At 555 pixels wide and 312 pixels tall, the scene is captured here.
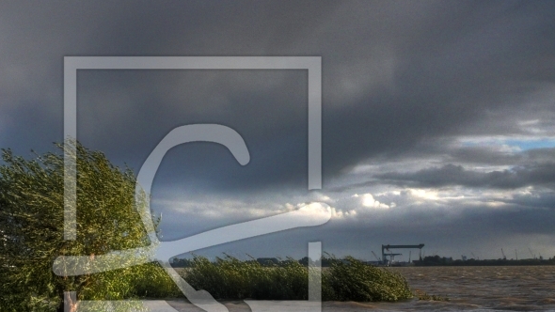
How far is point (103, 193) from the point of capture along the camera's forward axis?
18.7 meters

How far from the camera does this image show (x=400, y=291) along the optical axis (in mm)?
41787

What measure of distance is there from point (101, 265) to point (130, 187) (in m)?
2.06

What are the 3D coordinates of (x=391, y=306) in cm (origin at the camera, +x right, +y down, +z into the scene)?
(550, 736, 3817)

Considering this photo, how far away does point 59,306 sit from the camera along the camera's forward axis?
749 inches

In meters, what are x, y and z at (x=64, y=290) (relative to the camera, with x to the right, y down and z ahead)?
(-5.31, 3.36, 18.83)

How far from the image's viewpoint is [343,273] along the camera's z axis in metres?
39.6

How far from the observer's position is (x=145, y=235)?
1937 centimetres

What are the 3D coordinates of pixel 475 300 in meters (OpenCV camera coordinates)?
(11.31, 8.37, 45.84)

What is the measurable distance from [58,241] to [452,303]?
2858cm

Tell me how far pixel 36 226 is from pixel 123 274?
250 centimetres

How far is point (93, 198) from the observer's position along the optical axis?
60.6 ft

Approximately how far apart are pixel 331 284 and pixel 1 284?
23.4m

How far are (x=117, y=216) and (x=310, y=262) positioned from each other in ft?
57.7

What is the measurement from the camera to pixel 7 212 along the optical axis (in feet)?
61.6

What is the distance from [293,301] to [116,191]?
2095 centimetres

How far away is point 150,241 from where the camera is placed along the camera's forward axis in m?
19.5

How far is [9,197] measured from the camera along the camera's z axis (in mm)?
18749
